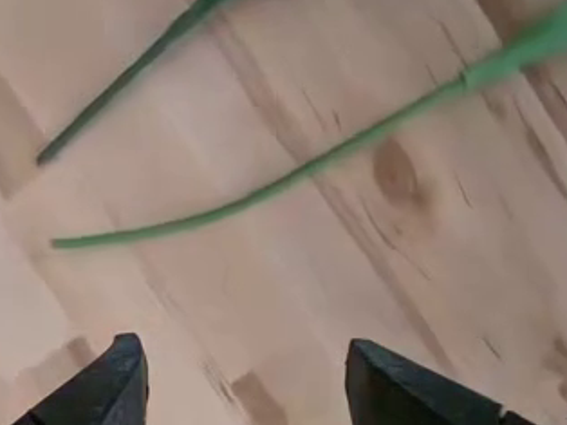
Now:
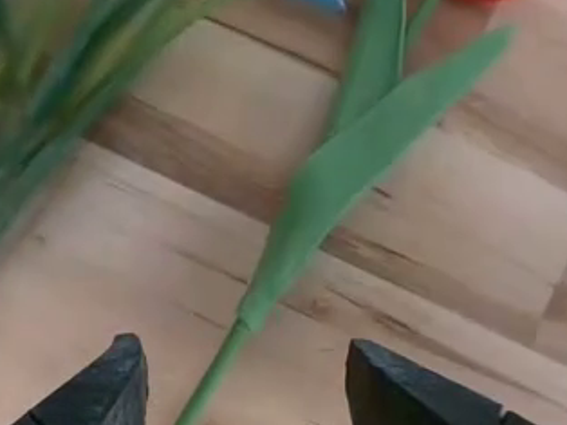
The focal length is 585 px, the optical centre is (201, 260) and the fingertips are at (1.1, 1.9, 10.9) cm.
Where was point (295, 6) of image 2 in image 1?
out of view
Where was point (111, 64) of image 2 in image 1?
out of view
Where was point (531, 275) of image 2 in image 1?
out of view
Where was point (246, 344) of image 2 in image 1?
[444, 102]
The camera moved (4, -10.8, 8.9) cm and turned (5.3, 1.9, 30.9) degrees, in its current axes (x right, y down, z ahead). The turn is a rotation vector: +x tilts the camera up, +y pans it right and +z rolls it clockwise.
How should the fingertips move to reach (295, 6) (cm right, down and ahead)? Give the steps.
In image 1: out of view, so can't triangulate
Depth by eye ≈ 16.0 cm
Right of the camera = (x - centre x) * depth / focal length = (295 - 201) * 16.0 / 585 = 2.6 cm
Down from the camera = (y - centre y) * depth / focal length = (6 - 260) * 16.0 / 585 = -6.9 cm
Offset = (right, down, depth) - fingertips = (2.6, -6.9, 16.0) - (1.1, 1.9, 10.9) = (1.5, -8.8, 5.1) cm
Between the fingers? no
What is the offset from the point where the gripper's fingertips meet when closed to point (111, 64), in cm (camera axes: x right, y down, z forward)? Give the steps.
In image 1: out of view, so can't triangulate
Depth by eye ≈ 15.5 cm
Right of the camera = (x - centre x) * depth / focal length = (111 - 201) * 15.5 / 585 = -2.4 cm
Down from the camera = (y - centre y) * depth / focal length = (64 - 260) * 15.5 / 585 = -5.2 cm
Offset = (right, down, depth) - fingertips = (-2.4, -5.2, 15.5) - (1.1, 1.9, 10.9) = (-3.5, -7.1, 4.6) cm
Between the fingers? no
